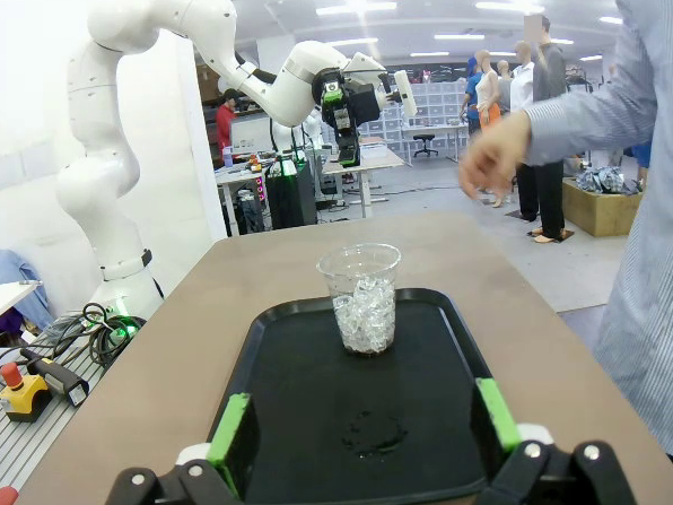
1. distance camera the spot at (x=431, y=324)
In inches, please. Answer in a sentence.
Relative to the camera, the spot at (x=431, y=324) sits at a depth of 18.3 inches.
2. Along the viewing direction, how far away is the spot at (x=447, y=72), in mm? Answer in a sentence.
The camera is separated from the spot at (x=447, y=72) by 5389 millimeters.
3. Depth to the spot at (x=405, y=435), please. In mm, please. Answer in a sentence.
The spot at (x=405, y=435) lies at roughly 310 millimeters from the camera.
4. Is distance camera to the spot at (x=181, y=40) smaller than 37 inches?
No
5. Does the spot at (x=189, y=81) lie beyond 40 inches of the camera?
Yes
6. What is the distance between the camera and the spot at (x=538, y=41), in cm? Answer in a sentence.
The camera sees the spot at (x=538, y=41) at a depth of 253.2 centimeters.
